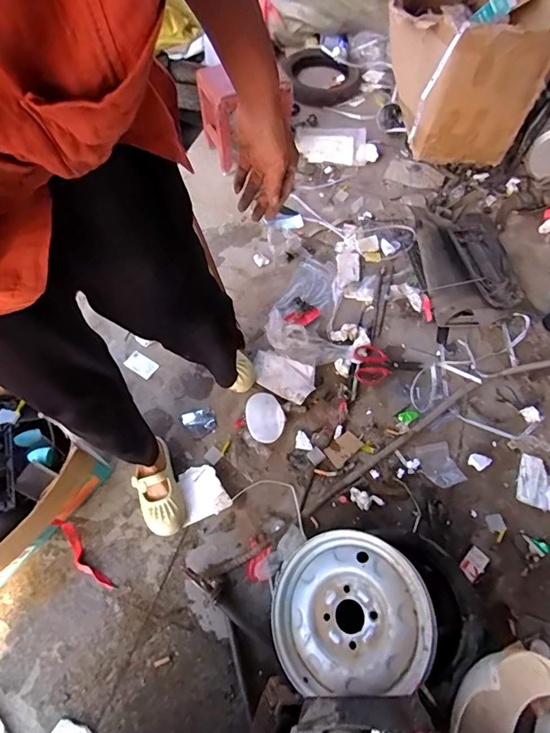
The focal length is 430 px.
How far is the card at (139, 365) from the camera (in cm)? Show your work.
Edges: (128, 356), (154, 373)
Actual span across the view ≈ 8.9 cm
Apparent span = √((154 − 128)² + (373 − 356)²) = 31 px
Distance from the camera = focal length × actual span / apparent span = 430 × 8.9 / 31 = 123.5 cm
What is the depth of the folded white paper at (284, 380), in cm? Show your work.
Edges: (253, 364), (315, 388)
Actual span across the view ≈ 18.8 cm
Apparent span = √((315 − 253)² + (388 − 364)²) = 66 px
Distance from the camera = focal length × actual span / apparent span = 430 × 18.8 / 66 = 122.5 cm
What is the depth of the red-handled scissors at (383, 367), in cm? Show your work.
Edges: (356, 348), (418, 372)
Actual span across the view ≈ 19.1 cm
Apparent span = √((418 − 356)² + (372 − 348)²) = 66 px
Distance from the camera = focal length × actual span / apparent span = 430 × 19.1 / 66 = 124.4 cm
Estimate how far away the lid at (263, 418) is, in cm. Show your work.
Edges: (265, 392), (265, 444)
Actual span across the view ≈ 13.9 cm
Apparent span = 444 − 392 = 52 px
Distance from the camera = focal length × actual span / apparent span = 430 × 13.9 / 52 = 114.9 cm
